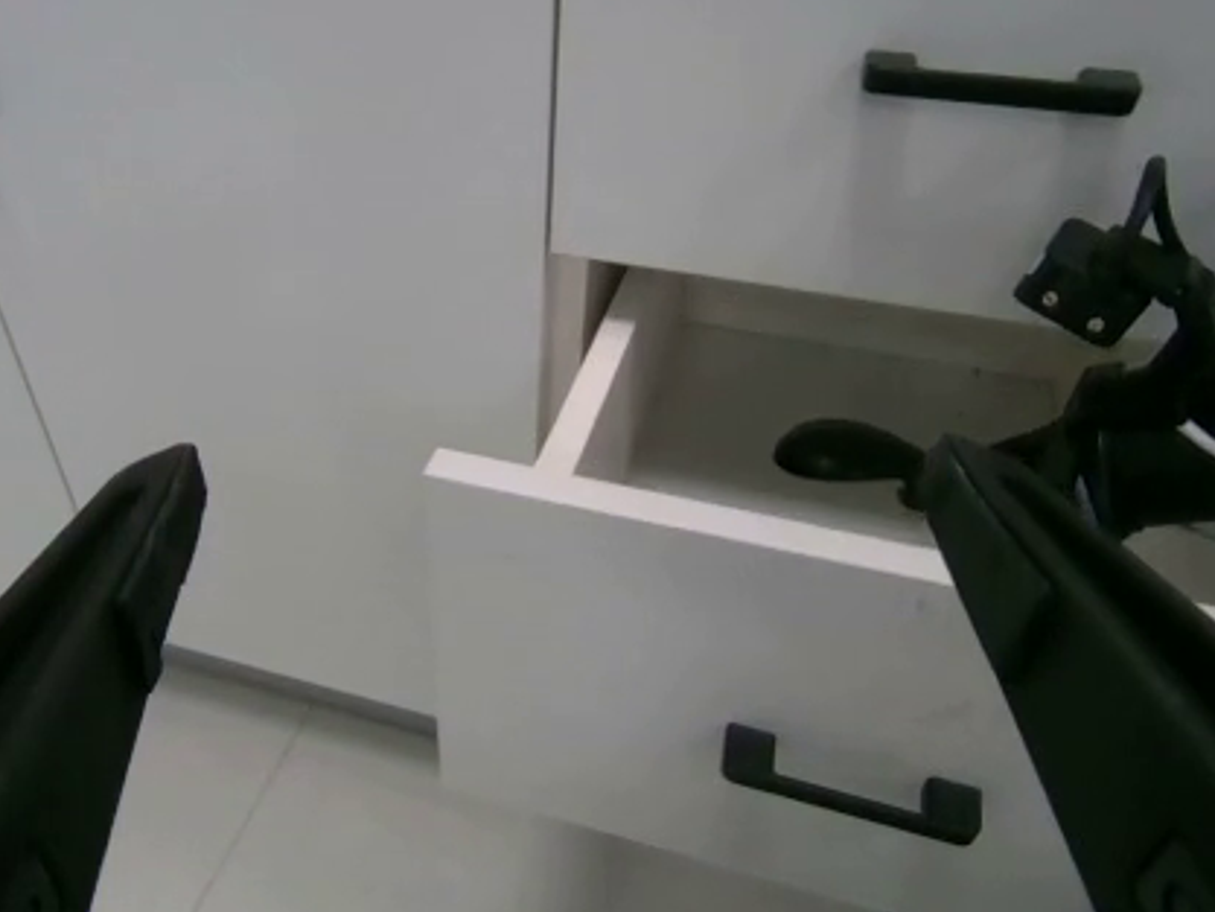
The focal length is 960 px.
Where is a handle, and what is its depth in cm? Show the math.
Location: (1102, 91)
Edge pixels: (863, 72), (1142, 95)
Span in pixels = √((1142 − 863)² + (95 − 72)²) = 280 px
Real span ≈ 10.5 cm
Distance from the camera = focal length × real span ÷ span in pixels = 960 × 10.5 ÷ 280 = 36.0 cm
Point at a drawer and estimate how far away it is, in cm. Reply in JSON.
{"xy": [683, 592], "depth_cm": 36.7}
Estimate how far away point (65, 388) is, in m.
0.671
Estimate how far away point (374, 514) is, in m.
0.658
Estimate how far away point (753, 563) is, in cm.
34.8
